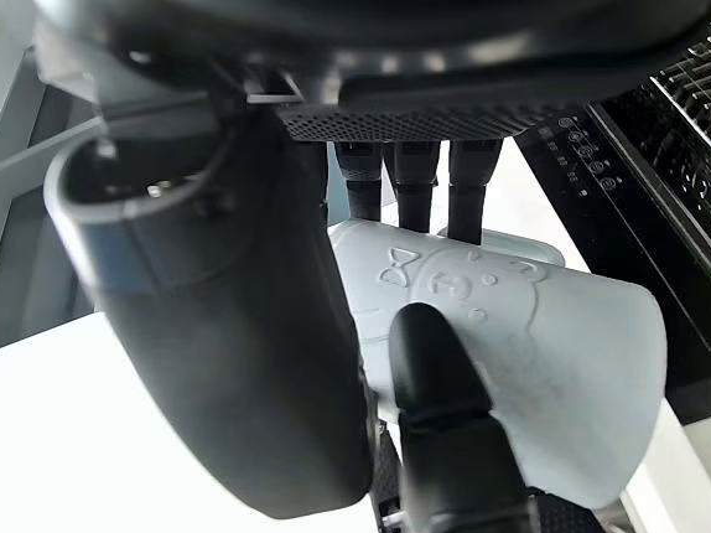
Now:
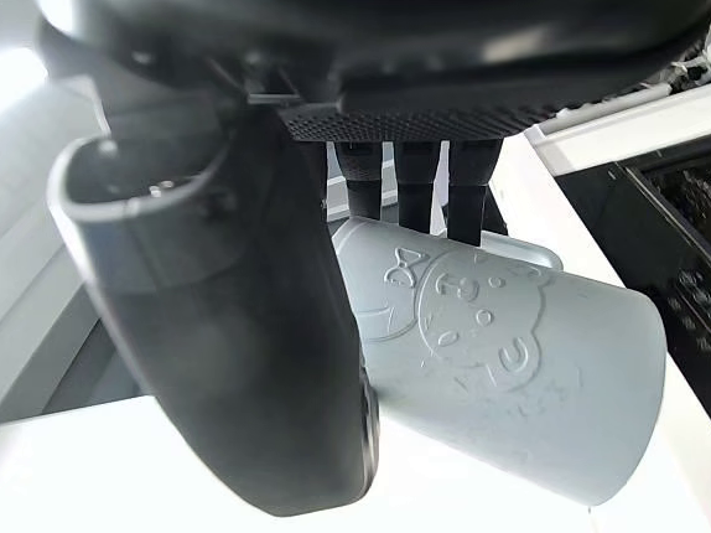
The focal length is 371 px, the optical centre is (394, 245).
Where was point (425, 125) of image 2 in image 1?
on the gripper
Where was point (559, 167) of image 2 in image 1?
hidden
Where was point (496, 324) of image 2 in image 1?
moved
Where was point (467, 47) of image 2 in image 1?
on the gripper
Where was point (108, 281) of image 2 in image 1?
on the gripper
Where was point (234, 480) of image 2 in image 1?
on the gripper
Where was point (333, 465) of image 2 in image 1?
on the gripper
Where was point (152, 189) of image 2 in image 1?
on the gripper
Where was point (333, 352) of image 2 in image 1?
on the gripper
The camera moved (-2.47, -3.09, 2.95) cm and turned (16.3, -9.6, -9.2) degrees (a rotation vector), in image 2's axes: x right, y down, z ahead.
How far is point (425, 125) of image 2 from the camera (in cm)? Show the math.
Same point in image 1: it moves with the camera, so can't triangulate
Estimated depth ≈ 8.0 cm
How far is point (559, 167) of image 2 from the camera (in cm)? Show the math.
Same point in image 1: hidden, so can't triangulate
Estimated depth ≈ 58.3 cm
